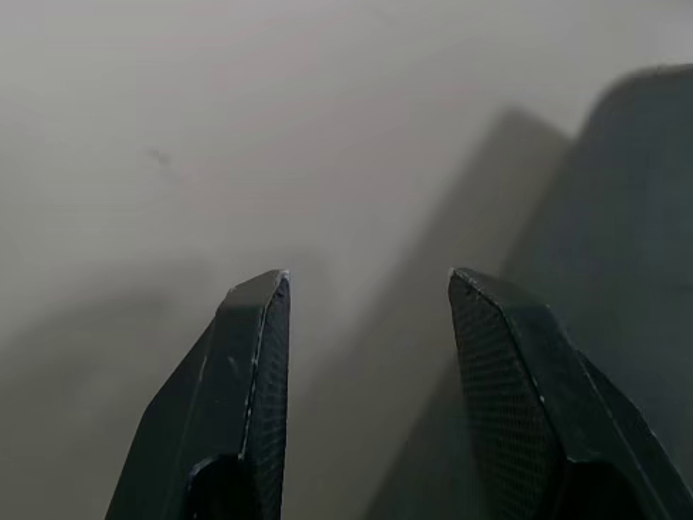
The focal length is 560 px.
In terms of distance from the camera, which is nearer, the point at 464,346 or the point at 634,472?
the point at 634,472

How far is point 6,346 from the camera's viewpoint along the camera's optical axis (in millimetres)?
106

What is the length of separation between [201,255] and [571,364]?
0.084 meters

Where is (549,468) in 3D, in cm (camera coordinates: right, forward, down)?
(2.2, 6.3, 2.3)

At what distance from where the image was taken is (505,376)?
75 mm

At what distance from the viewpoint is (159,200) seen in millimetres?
130

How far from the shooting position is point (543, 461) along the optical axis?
6.4 centimetres

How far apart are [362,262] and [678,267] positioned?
0.216 ft

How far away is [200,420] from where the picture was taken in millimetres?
64

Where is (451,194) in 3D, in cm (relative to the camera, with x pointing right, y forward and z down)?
(2.9, 15.4, -1.8)

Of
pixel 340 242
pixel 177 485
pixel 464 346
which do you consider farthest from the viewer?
pixel 340 242

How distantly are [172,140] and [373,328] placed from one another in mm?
68

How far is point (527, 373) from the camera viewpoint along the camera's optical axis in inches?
2.72

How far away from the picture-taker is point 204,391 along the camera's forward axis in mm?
67

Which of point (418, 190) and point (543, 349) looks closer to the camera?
point (543, 349)

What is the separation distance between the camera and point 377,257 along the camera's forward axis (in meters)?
0.140

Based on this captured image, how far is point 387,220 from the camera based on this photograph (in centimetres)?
14.6

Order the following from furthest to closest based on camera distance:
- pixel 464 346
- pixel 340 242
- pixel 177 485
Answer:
pixel 340 242, pixel 464 346, pixel 177 485

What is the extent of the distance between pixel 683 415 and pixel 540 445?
1.55 inches

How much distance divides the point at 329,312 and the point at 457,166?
60 mm

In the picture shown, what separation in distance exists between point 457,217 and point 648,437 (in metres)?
0.091

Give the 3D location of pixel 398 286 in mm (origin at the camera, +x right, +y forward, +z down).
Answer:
(13, 137, 6)
